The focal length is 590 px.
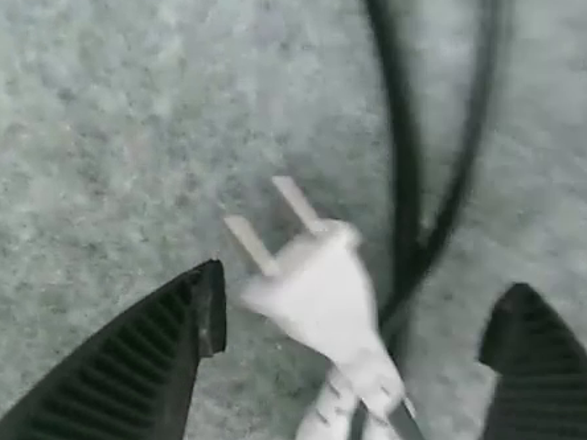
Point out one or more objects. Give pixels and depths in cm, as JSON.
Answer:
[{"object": "loose two-prong plug", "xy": [317, 283], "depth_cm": 11.5}]

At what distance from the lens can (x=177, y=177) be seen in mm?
122

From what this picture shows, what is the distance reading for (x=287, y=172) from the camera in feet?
0.403

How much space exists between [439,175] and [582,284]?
1.76 inches

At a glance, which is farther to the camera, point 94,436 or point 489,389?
point 489,389

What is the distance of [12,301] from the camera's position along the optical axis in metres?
0.133

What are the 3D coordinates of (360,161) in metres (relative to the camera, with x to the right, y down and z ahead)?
(0.014, -0.012, 0.123)

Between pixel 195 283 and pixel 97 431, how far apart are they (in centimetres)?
3.5

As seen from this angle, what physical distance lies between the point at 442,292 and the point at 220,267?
52 mm

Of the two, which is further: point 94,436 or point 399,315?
point 399,315

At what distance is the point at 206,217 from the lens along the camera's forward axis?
0.126 meters

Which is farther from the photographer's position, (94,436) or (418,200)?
(418,200)

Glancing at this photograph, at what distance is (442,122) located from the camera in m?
0.120

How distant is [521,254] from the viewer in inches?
5.32

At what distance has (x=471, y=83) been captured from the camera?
0.117 meters

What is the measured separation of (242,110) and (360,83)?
0.024 m

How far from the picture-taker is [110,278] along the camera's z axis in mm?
132

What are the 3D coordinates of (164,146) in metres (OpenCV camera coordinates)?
(-0.026, -0.015, 0.118)
